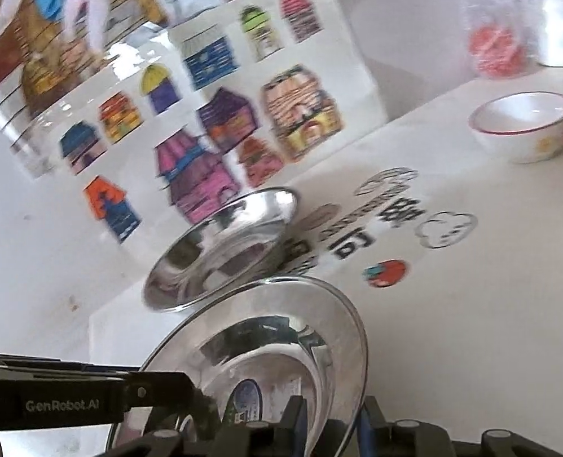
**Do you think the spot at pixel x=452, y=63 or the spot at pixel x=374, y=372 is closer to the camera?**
The spot at pixel x=374, y=372

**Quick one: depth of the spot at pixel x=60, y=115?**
16.6 inches

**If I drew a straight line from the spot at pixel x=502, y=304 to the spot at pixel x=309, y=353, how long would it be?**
4.3 inches

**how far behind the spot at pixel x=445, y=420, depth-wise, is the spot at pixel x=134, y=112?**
11.1 inches

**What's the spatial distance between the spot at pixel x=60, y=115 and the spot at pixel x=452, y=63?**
19.9 inches

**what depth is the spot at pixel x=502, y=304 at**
7.9 inches

